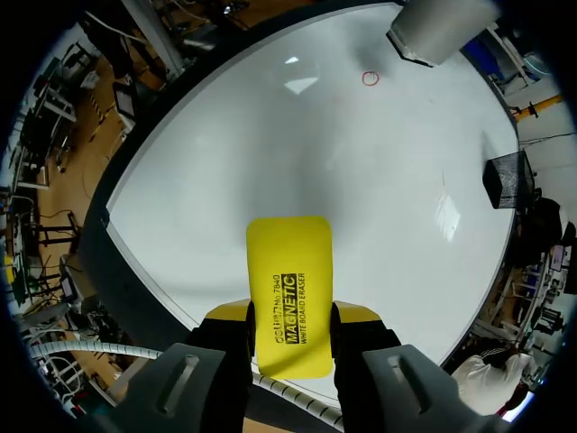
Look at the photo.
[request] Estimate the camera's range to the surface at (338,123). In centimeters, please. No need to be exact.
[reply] 18
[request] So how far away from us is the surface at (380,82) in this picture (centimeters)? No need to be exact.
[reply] 19
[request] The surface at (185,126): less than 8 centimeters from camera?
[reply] nope
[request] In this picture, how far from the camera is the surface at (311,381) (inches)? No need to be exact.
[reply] 7
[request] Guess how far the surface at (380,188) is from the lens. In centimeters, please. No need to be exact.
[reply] 18
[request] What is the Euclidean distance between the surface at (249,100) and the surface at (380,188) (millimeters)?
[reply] 173
